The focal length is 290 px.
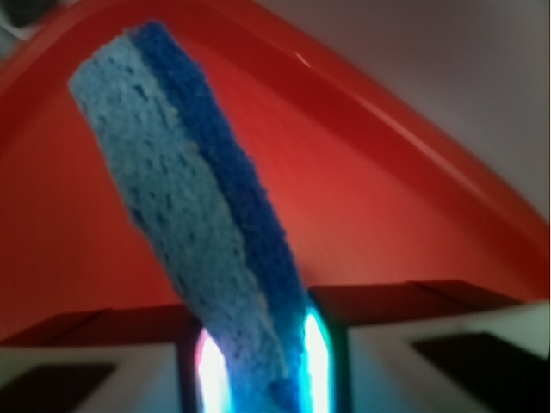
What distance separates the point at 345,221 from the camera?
11.8cm
